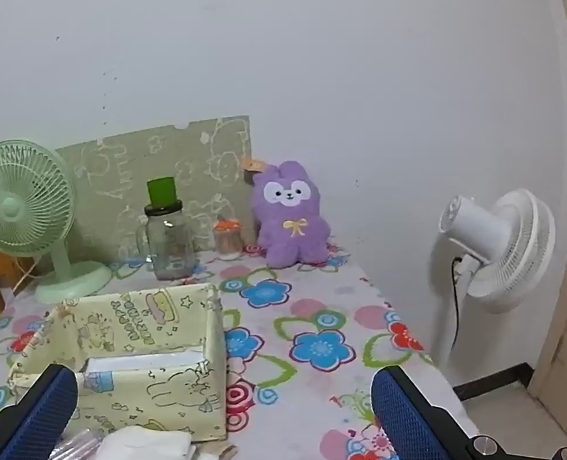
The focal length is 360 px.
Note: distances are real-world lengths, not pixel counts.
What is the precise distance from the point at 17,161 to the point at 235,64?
1.497ft

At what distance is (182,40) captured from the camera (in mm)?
640

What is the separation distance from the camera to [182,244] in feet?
2.070

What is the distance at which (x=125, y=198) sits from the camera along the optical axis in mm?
712

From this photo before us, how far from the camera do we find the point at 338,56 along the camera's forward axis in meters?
0.705

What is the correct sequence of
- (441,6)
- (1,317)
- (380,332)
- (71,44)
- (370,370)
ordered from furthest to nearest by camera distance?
(441,6) → (71,44) → (1,317) → (380,332) → (370,370)

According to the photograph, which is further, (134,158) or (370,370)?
(134,158)

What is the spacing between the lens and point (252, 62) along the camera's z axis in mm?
680

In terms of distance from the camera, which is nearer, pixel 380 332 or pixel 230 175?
pixel 380 332

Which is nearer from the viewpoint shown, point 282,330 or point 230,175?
point 282,330

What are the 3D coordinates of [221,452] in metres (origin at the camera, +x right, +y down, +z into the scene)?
(-0.046, 0.185, 0.252)

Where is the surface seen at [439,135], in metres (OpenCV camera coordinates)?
(0.387, -0.234, 0.796)

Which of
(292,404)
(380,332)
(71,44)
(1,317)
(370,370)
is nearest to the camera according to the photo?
(292,404)

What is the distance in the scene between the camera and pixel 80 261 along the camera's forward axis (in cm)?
72.6

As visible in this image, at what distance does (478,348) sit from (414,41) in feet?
3.152

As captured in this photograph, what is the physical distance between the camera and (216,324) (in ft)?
1.126

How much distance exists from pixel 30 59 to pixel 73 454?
2.548 feet

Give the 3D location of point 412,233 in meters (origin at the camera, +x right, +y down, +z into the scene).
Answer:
(0.323, 0.003, 0.853)

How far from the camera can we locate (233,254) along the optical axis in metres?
0.711

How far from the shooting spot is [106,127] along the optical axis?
2.168 feet

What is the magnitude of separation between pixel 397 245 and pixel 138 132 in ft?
2.130

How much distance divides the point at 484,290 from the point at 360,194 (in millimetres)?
354
